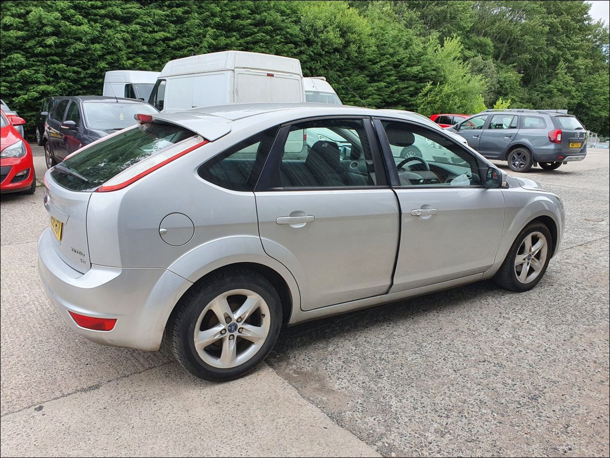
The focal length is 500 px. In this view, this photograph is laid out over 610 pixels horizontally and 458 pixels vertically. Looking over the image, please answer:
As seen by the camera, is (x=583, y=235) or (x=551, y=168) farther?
(x=551, y=168)

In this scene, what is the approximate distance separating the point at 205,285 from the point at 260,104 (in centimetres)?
137

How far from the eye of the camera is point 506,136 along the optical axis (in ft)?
44.9

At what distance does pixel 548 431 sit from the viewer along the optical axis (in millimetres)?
2475

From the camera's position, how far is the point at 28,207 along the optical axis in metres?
6.64

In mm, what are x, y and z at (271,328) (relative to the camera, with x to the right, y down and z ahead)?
(-192, 576, 2889)

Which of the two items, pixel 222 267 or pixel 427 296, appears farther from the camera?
pixel 427 296

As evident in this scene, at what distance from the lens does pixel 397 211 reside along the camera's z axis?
3.24 m

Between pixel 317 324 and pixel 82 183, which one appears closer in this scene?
pixel 82 183

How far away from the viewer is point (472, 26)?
4519 centimetres

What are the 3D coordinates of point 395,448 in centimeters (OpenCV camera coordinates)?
(42, 102, 231)

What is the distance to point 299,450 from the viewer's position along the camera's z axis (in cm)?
225

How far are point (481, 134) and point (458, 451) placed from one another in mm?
13310

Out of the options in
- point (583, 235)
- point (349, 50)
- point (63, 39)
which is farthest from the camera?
point (349, 50)

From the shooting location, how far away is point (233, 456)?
2.20 metres

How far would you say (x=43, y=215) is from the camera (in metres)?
4.89

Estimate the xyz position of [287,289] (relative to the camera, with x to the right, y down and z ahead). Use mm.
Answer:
(-105, 362, 2969)

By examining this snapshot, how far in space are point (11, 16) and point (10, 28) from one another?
32 centimetres

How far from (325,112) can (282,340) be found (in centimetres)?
152

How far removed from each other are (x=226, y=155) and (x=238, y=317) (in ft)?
2.91

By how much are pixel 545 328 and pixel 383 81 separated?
824 inches

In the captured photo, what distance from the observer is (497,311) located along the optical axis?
391 cm

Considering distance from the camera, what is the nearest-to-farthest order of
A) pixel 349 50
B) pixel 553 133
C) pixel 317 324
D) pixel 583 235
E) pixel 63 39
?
pixel 317 324 < pixel 583 235 < pixel 553 133 < pixel 63 39 < pixel 349 50
